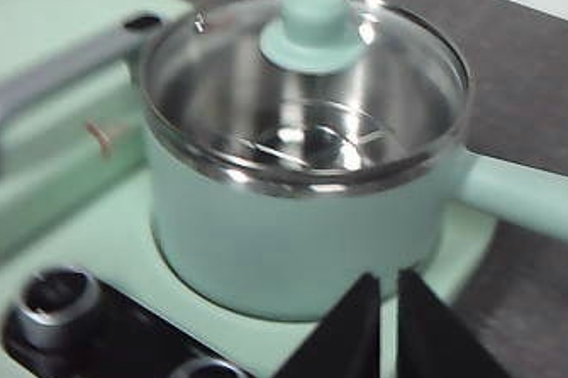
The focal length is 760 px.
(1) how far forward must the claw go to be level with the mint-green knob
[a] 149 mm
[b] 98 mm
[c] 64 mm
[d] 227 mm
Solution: d
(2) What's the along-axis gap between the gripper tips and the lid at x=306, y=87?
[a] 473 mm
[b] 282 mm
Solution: b
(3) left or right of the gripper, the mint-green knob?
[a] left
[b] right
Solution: a
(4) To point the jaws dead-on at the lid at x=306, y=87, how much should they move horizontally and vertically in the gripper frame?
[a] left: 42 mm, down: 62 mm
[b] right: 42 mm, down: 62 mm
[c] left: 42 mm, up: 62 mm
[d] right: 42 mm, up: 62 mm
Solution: a
